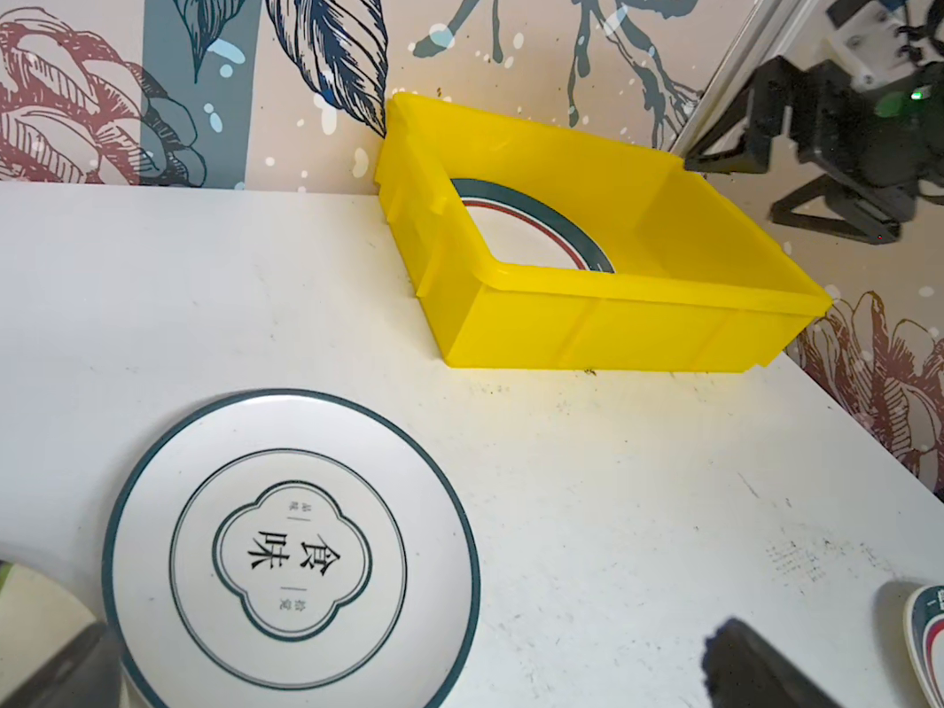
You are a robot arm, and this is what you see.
- To move the yellow plastic bin near <700, 304> to the centre of the picture, should it be slid right or left?
- Left.
- To centre the yellow plastic bin near <700, 304> by trimming the frame, which side should I trim, left or right?
- Left.
- Which half of the photo would a careless crop have to discard to lose the part of the plate near <292, 558>, right or left?
- Left.
- Suppose a fan blew on the plate near <292, 558> from the side that faces away from the centre of the picture. Which way would it get pushed, right or left?
- Right.
